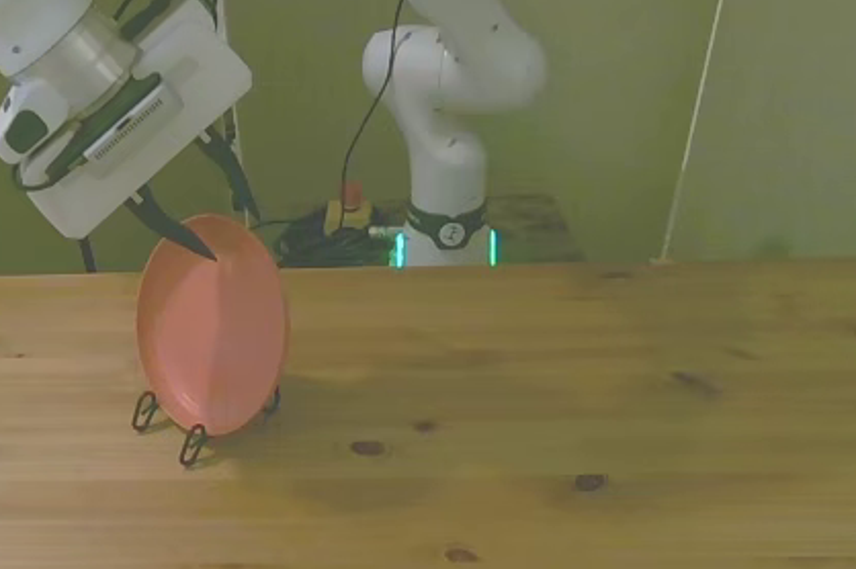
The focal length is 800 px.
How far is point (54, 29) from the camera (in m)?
0.542
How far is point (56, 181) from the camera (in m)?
0.618
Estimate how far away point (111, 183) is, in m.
0.631
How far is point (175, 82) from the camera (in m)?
0.615
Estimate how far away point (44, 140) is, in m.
0.583
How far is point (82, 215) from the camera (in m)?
0.635
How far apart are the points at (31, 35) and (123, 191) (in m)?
0.138
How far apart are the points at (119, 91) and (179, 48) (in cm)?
5.6
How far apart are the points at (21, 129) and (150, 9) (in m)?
0.131
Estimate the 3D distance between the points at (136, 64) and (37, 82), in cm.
7.5
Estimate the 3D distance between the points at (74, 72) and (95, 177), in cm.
9.0
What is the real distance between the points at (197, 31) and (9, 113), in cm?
15.1
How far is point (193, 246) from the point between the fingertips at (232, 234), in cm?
3.9
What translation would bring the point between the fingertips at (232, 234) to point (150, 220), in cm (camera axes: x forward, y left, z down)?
-4.6, 6.3, -0.7
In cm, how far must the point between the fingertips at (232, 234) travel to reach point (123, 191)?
11.0
